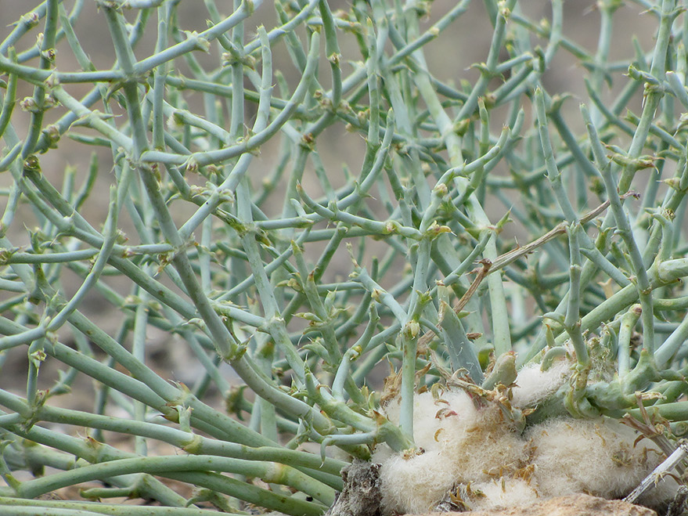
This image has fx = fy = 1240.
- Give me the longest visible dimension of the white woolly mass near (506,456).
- About 4.6 cm.
